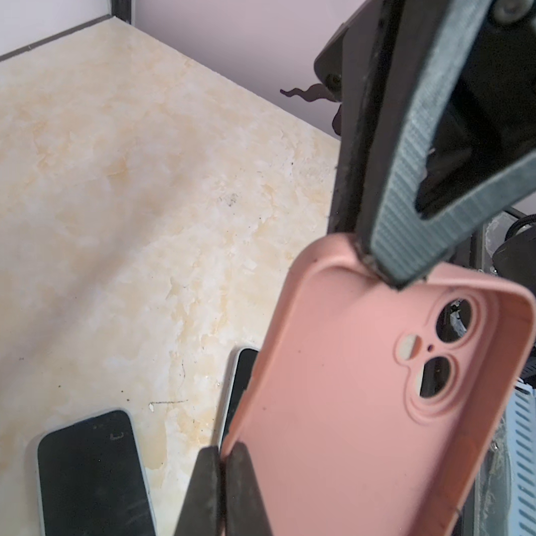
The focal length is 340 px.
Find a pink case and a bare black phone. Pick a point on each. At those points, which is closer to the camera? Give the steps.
Pink case: pixel (366, 455), depth ≈ 10.1 cm
Bare black phone: pixel (94, 499), depth ≈ 24.7 cm
Depths: 10.1 < 24.7
Closer: pink case
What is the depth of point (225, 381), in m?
0.325
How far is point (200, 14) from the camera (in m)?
0.656
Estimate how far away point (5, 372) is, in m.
0.288
